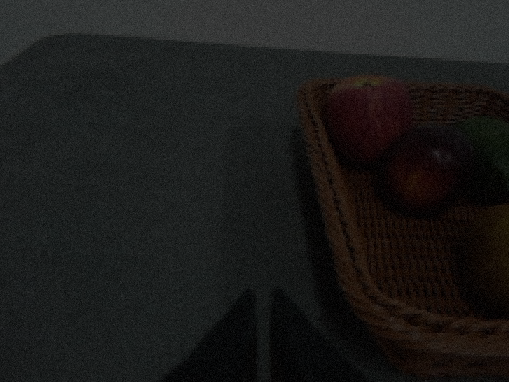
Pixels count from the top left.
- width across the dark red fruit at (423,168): 6.9 cm
